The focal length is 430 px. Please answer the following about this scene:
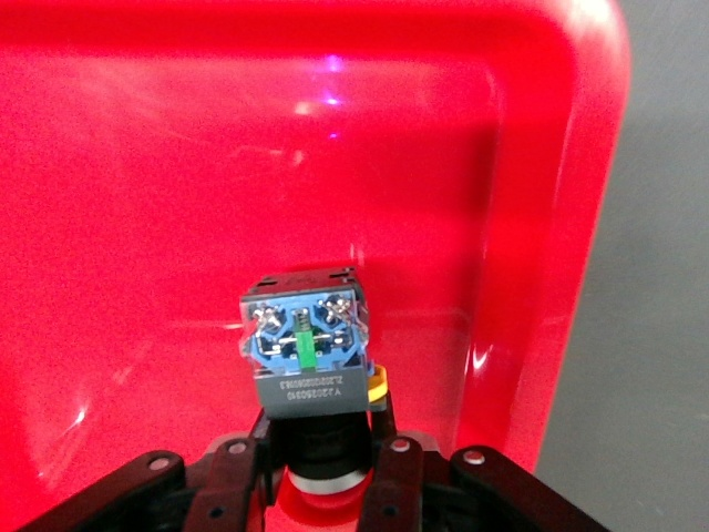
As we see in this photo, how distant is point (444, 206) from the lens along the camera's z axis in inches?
6.15

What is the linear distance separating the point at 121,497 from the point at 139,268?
0.293ft

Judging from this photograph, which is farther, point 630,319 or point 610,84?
point 630,319

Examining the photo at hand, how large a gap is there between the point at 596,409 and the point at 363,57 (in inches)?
7.19

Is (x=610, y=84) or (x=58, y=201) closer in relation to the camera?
(x=610, y=84)

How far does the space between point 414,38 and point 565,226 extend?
0.074 meters

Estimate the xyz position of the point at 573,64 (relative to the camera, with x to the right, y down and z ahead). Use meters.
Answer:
(0.059, -0.056, 0.117)

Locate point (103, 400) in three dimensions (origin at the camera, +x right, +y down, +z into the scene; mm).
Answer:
(-112, 57, 187)

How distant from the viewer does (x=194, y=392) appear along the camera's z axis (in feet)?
0.613

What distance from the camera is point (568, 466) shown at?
0.212 metres

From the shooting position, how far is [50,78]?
5.36 inches

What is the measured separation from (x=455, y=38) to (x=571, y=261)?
3.08 inches

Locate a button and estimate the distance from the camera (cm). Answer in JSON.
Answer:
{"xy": [307, 355], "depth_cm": 13.0}

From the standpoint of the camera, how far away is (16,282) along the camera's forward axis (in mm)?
164

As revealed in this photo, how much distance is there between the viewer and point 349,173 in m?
0.150

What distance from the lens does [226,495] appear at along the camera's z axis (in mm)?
91

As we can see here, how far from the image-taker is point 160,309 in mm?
170

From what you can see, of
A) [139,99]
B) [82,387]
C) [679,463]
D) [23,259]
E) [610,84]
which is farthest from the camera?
[679,463]
